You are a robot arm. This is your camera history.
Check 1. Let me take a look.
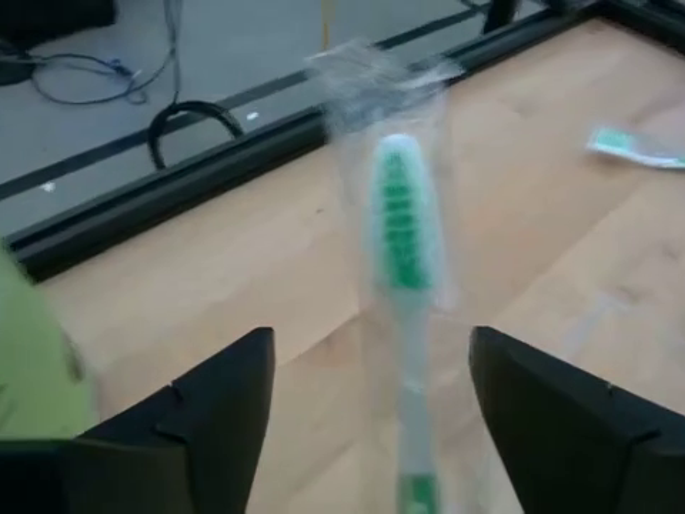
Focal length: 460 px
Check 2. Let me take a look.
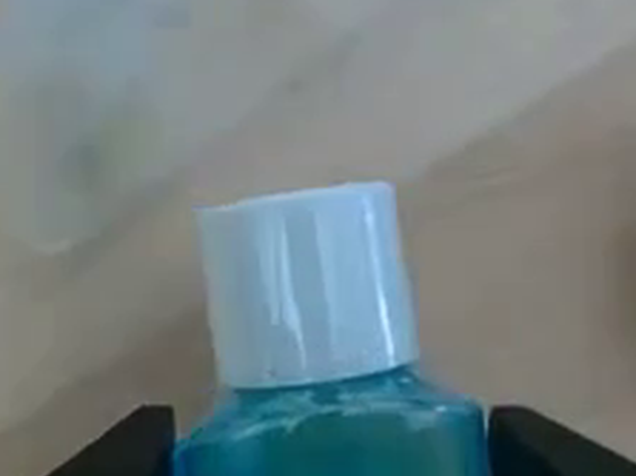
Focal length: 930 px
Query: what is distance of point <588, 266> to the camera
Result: Roughly 5.7 inches.
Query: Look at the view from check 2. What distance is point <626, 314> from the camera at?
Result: I'd estimate 5.7 inches.
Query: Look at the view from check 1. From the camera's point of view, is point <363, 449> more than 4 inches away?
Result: yes
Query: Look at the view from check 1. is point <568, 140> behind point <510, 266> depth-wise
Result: yes
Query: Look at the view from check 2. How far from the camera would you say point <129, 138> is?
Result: About 5.1 inches from the camera.
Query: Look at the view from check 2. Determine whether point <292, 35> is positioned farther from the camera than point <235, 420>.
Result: yes
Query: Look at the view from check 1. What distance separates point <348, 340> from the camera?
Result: Around 8.9 inches.
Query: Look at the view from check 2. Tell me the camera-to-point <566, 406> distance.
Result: The camera is 5.5 inches from point <566, 406>.
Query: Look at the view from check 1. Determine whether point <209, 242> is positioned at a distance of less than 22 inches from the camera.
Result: yes
